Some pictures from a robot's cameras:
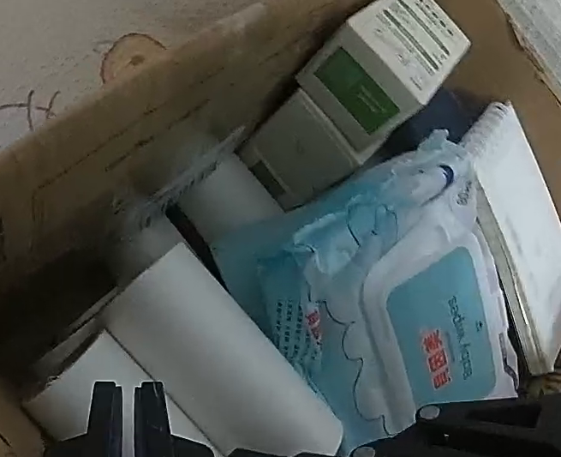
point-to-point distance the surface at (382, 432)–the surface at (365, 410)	0.6 inches
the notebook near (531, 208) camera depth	10.4 inches
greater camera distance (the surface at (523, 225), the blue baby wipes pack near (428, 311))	the surface at (523, 225)
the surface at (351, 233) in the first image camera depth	7.8 inches
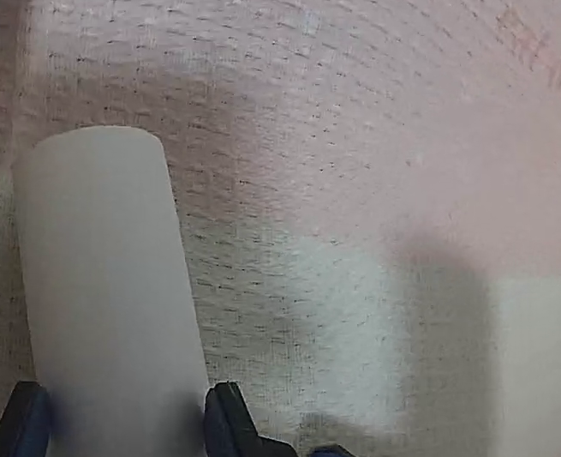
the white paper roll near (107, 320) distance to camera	4.6 inches
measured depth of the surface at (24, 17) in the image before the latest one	11.9 inches
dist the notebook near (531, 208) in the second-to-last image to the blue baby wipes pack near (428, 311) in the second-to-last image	4.1 inches
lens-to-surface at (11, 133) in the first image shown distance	11.2 inches
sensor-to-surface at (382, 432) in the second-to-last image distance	8.4 inches
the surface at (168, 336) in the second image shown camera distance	4.8 inches
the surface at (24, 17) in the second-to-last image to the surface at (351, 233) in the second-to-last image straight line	10.3 inches
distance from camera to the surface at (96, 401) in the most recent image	4.4 inches
